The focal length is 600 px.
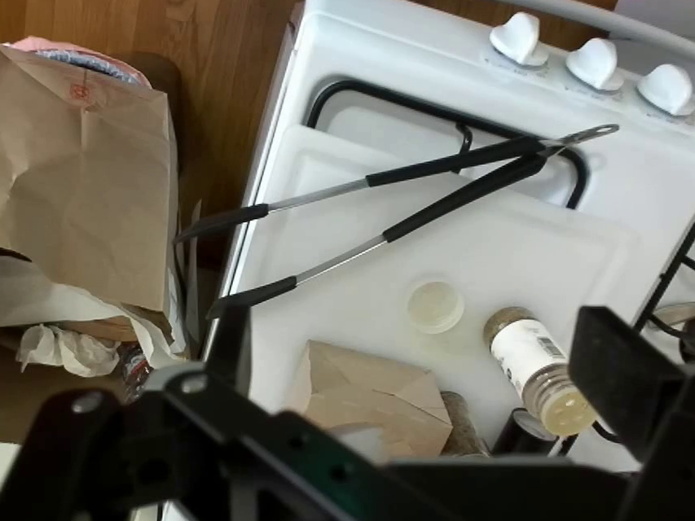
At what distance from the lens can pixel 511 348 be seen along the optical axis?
17.68 inches

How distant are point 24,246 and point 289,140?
283 millimetres

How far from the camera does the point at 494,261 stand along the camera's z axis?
471 mm

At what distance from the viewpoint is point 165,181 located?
0.651m

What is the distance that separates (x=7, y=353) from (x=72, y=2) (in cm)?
81.7

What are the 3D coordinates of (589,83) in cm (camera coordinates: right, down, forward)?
(19.5, -14.4, 50.4)

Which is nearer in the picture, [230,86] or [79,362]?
[79,362]

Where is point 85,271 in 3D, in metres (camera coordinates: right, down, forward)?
(-0.252, 0.011, 0.556)

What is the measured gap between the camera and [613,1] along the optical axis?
4.208 feet

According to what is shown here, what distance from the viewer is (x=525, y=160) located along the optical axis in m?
0.427

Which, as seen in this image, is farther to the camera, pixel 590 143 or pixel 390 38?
pixel 590 143

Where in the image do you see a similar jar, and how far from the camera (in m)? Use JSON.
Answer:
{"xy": [463, 429], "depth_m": 0.471}

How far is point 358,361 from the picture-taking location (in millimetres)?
476

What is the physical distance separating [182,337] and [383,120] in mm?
325

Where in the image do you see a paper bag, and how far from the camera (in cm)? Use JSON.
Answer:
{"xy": [57, 172], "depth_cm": 57.3}

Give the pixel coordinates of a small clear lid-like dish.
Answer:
(435, 307)

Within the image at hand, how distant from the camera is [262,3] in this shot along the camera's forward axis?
1.212 metres

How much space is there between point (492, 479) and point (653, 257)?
0.495 metres

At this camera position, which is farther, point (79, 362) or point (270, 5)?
point (270, 5)

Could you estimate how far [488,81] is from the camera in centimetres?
46.0
